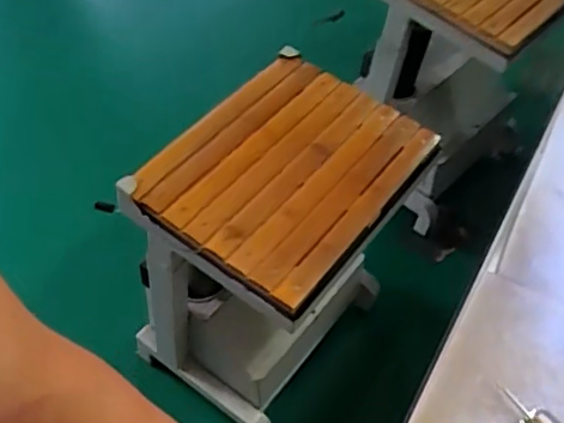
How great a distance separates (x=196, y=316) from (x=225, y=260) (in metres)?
0.277

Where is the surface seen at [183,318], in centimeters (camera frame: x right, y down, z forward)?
(-15.9, 17.2, 108.5)

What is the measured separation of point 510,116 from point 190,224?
101.4 cm

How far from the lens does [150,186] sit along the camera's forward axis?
864 mm

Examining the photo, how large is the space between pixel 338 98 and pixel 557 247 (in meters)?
0.528

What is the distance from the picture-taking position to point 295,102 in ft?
3.302

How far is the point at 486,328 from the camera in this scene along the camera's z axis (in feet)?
1.605

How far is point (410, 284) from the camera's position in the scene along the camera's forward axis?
150.7cm

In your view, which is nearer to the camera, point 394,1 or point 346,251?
point 346,251

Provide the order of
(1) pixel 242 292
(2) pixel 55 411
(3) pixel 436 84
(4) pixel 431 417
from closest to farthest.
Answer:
(2) pixel 55 411 < (4) pixel 431 417 < (1) pixel 242 292 < (3) pixel 436 84

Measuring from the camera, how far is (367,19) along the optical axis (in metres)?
1.313

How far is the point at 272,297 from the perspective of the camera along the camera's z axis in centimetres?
80.2

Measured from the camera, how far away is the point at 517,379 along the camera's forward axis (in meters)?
0.469

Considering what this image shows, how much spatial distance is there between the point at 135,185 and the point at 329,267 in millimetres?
268

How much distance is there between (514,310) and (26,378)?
0.349 meters

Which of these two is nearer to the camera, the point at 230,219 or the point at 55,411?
the point at 55,411

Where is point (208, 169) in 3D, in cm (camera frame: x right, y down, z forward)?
(-9.7, -5.6, 89.9)

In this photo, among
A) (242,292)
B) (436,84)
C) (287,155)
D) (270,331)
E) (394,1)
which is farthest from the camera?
(436,84)

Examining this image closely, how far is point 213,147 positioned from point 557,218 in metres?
0.488

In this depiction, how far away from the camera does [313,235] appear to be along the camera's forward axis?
0.863 meters

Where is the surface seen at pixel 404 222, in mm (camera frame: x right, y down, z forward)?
(274, 24, 1517)

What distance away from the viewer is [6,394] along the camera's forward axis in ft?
0.990

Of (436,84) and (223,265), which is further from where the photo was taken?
(436,84)
